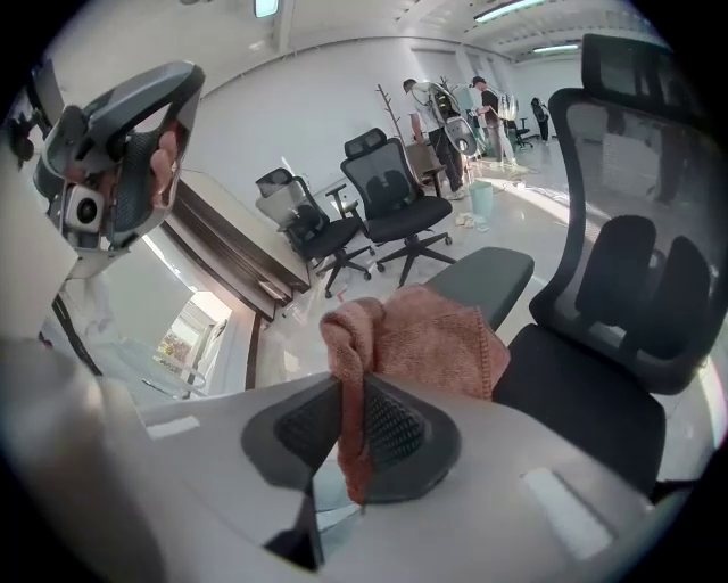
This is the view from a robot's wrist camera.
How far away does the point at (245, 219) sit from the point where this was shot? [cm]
Roughly 163.8 cm from the viewpoint.
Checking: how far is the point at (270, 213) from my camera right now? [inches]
It's 54.0 in away.
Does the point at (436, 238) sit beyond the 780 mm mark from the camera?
Yep
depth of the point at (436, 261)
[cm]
It's about 129.0 cm away.
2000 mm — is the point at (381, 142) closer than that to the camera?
Yep
